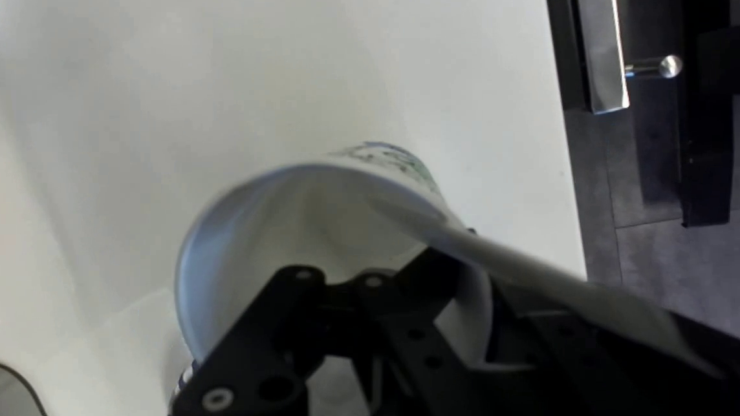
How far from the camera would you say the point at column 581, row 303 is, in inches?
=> roughly 4.6 inches
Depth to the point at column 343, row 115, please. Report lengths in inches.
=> roughly 9.4 inches
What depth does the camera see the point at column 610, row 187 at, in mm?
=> roughly 1033 millimeters
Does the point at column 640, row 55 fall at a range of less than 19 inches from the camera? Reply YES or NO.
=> NO
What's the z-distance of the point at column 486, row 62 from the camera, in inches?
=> roughly 8.7 inches
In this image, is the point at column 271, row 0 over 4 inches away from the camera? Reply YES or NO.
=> YES
